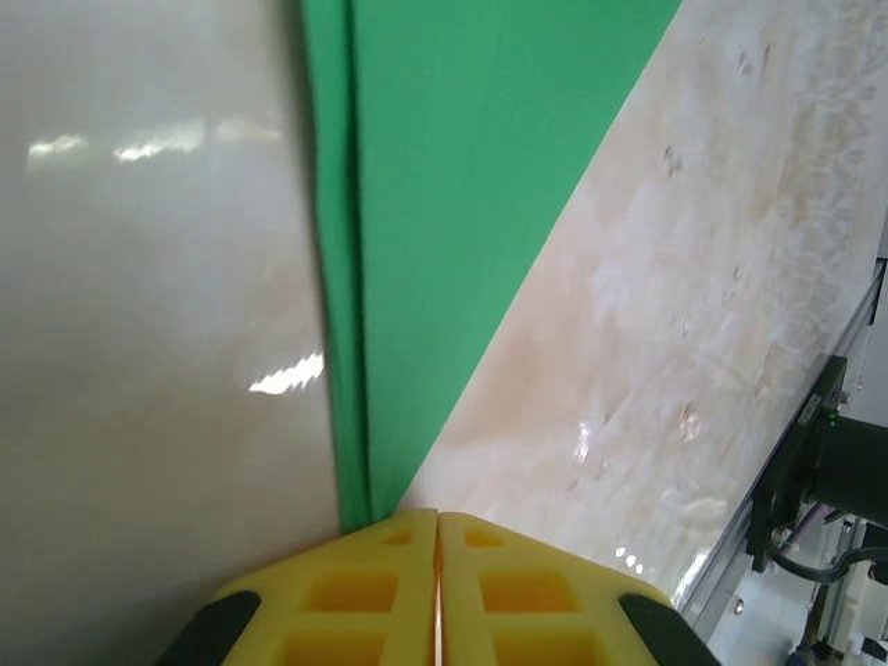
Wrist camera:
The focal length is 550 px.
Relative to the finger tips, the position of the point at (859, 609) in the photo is lower.
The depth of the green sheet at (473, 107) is 82mm.
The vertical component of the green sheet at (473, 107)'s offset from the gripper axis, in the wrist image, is 67mm up.
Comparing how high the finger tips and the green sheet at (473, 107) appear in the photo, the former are lower.
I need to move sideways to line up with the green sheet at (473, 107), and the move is 5mm right.
